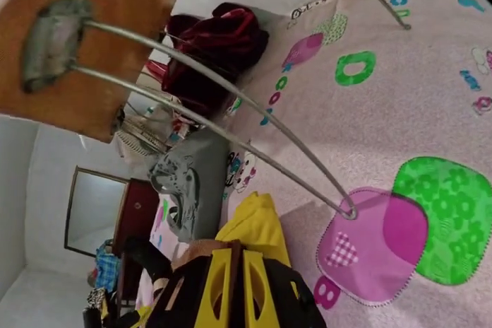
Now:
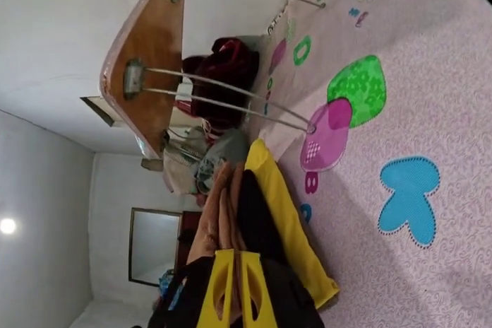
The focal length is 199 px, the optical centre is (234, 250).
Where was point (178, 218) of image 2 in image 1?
[124, 185]
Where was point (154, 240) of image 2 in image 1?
[94, 205]
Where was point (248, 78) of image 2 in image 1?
[246, 61]
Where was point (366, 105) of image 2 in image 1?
[449, 253]
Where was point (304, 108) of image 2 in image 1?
[343, 166]
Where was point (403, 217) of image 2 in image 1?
out of view
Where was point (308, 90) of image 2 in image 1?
[356, 140]
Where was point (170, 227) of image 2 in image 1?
[114, 193]
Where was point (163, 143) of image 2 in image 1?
[115, 124]
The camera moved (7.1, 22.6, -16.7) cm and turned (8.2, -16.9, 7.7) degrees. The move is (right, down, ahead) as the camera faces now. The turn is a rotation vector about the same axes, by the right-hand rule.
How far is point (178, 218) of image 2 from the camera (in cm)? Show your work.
In image 1: (124, 185)
Lens distortion: too large to triangulate
Depth by eye ~ 480.8 cm
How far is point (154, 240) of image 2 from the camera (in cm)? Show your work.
In image 1: (94, 205)
Lens distortion: too large to triangulate
Depth by eye ~ 496.6 cm
